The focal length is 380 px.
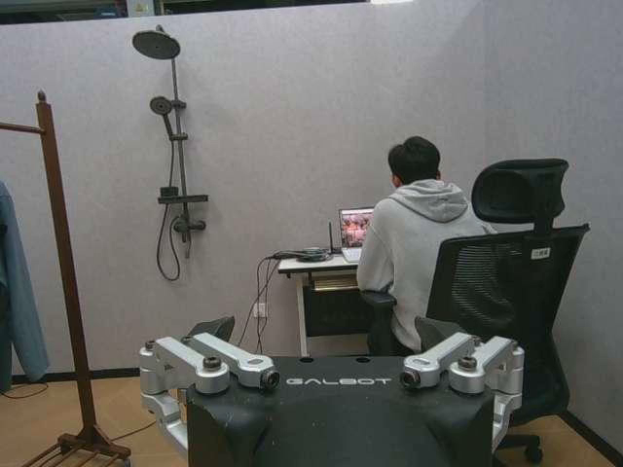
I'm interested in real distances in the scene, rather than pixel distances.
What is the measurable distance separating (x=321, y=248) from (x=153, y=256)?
104.5 cm

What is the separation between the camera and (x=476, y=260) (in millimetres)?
1010

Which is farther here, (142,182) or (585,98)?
(142,182)

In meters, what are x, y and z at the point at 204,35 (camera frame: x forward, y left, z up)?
(2.232, 0.605, 1.185)

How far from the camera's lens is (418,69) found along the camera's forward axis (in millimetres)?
2254

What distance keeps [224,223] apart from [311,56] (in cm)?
112.1

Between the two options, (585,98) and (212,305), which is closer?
(585,98)

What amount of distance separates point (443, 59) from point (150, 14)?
3.039 metres

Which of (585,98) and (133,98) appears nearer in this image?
(585,98)

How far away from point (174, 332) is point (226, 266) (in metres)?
0.531

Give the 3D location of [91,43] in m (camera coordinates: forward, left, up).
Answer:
(2.235, 1.280, 1.143)

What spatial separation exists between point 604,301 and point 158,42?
227.4 cm

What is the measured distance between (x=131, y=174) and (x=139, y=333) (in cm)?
99.7

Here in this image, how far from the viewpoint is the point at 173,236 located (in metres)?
2.349

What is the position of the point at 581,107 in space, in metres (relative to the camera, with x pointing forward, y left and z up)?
(1.508, -1.090, 0.514)

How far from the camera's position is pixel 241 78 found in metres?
2.256

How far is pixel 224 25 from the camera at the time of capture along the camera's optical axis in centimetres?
222.6

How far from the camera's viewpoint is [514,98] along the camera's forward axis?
196.0 cm

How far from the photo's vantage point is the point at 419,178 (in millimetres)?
1414

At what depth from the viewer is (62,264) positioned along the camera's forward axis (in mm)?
1531

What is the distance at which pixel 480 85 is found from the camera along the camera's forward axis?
2265 mm
